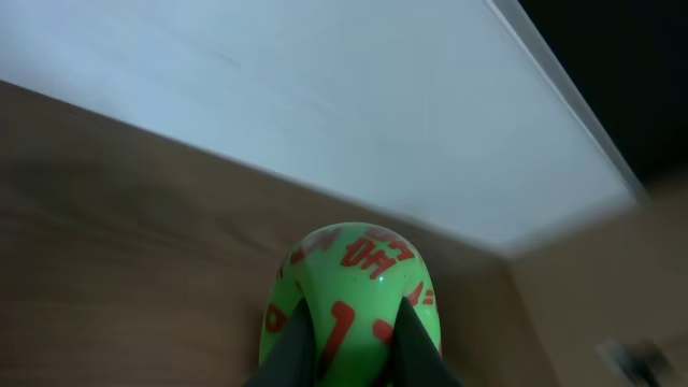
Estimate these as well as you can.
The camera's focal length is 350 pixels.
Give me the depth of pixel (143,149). around 41.2 cm
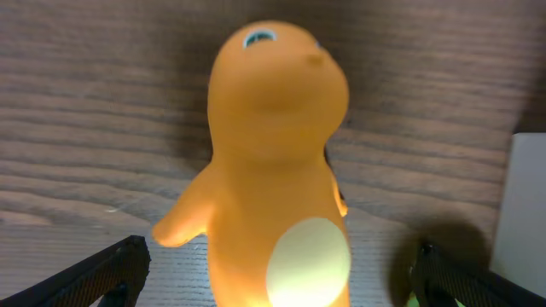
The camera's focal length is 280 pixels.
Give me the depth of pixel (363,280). around 18.1 cm
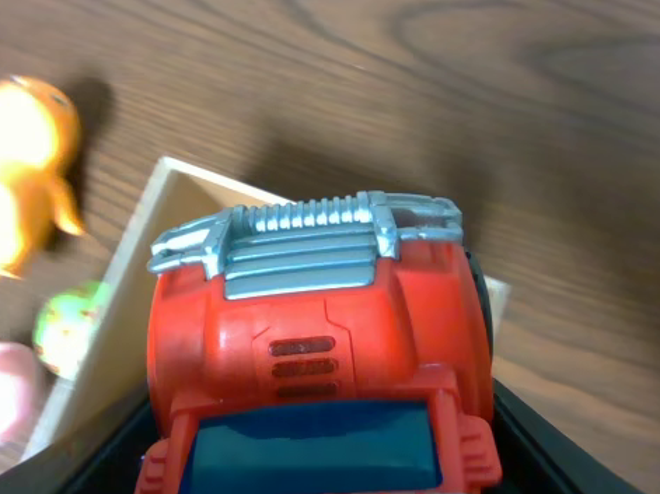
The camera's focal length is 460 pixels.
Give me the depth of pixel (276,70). around 36.0 cm
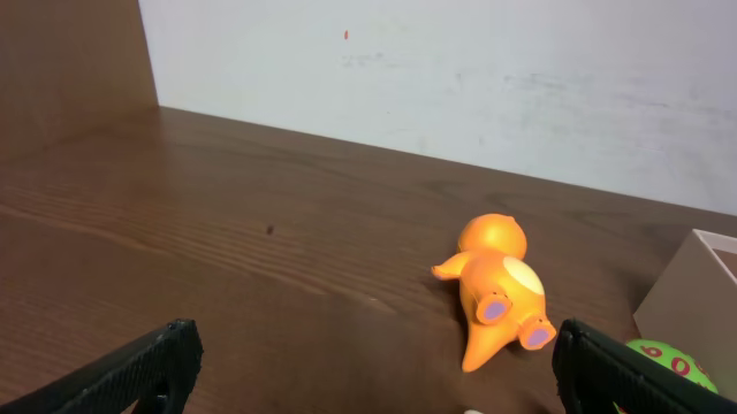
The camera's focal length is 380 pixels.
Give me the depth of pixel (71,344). around 27.2 cm
